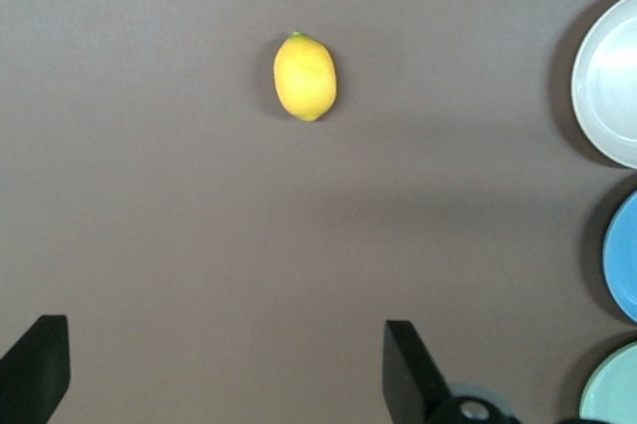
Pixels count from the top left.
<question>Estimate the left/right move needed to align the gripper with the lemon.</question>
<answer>Right: 5.2cm.</answer>
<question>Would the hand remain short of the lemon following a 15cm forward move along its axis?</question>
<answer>Yes.</answer>
